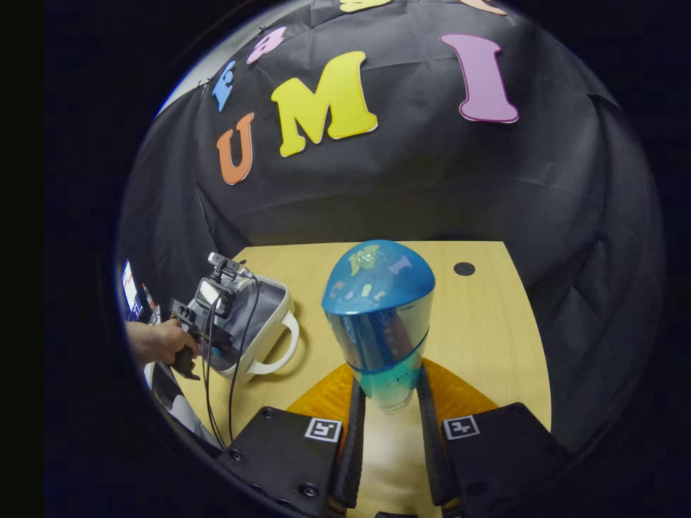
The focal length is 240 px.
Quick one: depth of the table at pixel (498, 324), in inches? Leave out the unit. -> 14.2
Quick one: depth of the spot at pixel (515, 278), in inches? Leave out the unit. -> 17.8
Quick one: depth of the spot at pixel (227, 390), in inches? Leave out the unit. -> 15.2
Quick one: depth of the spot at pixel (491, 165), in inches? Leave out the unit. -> 19.4
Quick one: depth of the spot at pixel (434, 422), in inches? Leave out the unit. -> 2.6
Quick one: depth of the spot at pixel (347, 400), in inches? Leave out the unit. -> 3.6
